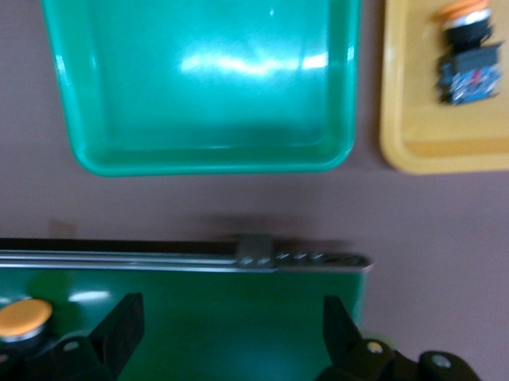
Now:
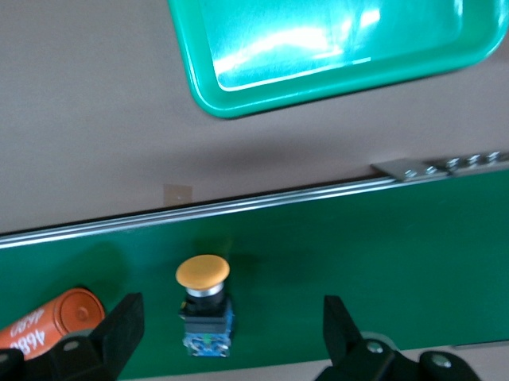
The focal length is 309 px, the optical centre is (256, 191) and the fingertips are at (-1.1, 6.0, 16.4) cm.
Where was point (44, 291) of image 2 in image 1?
out of view
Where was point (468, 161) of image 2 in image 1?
[296, 259]
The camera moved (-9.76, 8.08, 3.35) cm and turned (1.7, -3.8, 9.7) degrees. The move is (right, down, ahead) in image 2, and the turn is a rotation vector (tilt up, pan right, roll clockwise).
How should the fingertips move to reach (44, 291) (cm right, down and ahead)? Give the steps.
Same point in image 1: out of view, so can't triangulate
Estimated depth ≈ 26.0 cm
Right of the camera ≈ -18.1 cm
Down from the camera ≈ 8.5 cm
From the fingertips = (right, down, depth) - fingertips = (-18.1, 8.5, 26.0) - (-1.1, 6.0, 16.4) = (-17.0, 2.5, 9.6) cm
Between the fingers? no
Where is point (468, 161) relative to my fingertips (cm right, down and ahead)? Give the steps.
Same point in image 1: (296, 259)
Lens distortion: small
With the camera's turn undone = (296, 259) rotated by (-1.7, 3.8, -9.7) degrees = (329, 260)
Parallax in x = 329 - 468 = -139 px
Pixels from centre = 329 - 256 = 73 px
Depth = (focal length · move right - pixels from centre · move ahead) / parallax = (309 · (-9.76) - 73 · 3.35) / (-139) = (-3015.84 - 244.55) / (-139) = -3260.39 / (-139) = 23.5 cm
Right of the camera ≈ 16.4 cm
Down from the camera ≈ -2.3 cm
From the fingertips = (right, down, depth) - fingertips = (16.4, -2.3, 23.5) - (-1.1, 6.0, 16.4) = (17.5, -8.3, 7.1) cm
Between the fingers? no
